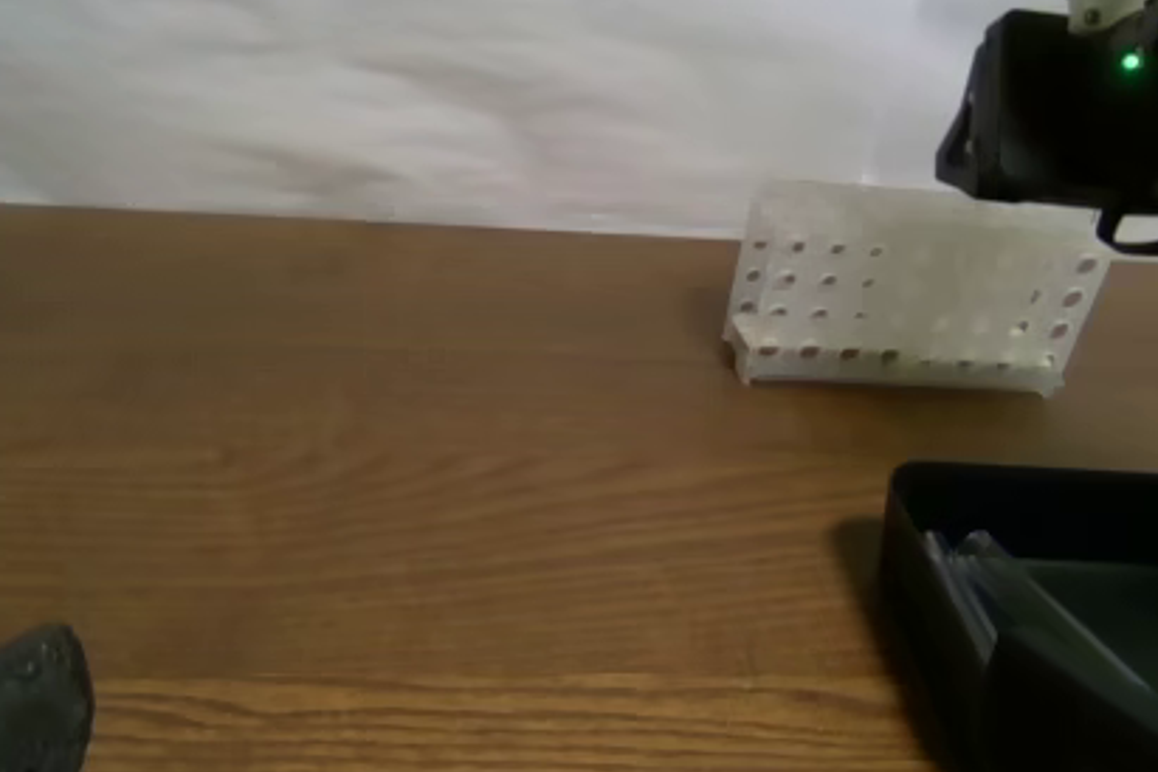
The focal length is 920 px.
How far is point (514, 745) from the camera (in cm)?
28.8
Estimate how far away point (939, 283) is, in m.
0.466
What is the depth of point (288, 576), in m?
0.342
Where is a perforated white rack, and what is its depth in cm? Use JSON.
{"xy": [922, 300], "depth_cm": 47.1}
